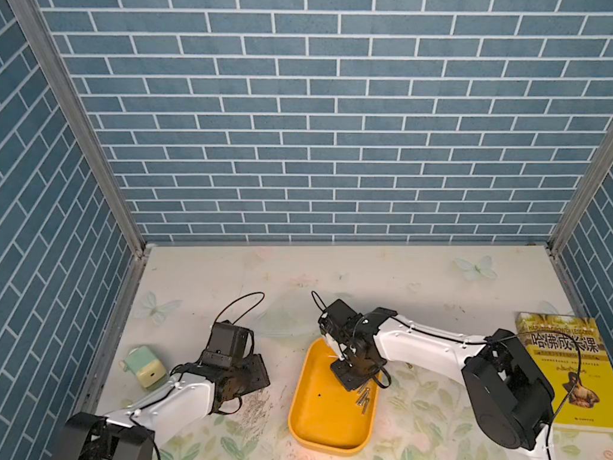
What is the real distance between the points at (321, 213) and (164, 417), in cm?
77.0
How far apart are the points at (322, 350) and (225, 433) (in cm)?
25.7
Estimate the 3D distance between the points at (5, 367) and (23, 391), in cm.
7.7
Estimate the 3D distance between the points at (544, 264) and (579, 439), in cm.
49.6
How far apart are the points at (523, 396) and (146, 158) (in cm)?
95.8
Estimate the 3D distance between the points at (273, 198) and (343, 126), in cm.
27.2
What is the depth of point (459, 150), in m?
1.045
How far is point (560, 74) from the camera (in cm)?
90.9
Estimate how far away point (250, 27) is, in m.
0.836
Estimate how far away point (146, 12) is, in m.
0.815
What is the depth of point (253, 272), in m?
1.169
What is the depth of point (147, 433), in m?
0.480
